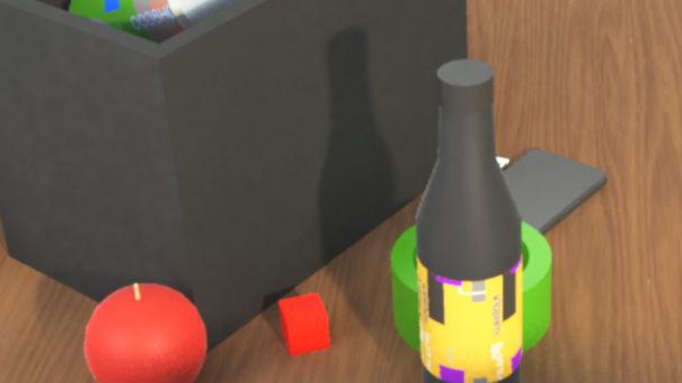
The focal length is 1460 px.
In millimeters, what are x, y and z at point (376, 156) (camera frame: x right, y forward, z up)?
(26, 1043, 25)

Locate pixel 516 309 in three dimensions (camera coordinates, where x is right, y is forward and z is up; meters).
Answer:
(0.101, 0.842, -0.068)

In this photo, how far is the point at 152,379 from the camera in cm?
88.2

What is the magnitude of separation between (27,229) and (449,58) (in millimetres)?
331

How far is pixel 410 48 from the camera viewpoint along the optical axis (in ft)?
3.390

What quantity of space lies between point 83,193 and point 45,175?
0.127 feet

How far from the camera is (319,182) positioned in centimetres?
99.8

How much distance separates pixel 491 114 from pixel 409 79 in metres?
0.265

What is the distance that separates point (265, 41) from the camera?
907 mm

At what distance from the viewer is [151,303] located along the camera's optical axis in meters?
0.892

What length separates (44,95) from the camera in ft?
3.074

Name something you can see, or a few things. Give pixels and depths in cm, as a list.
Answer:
- block (304, 324): 94.0 cm

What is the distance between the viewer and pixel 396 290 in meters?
0.945

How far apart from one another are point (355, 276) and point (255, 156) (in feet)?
0.445

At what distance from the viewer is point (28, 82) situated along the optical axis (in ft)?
3.091
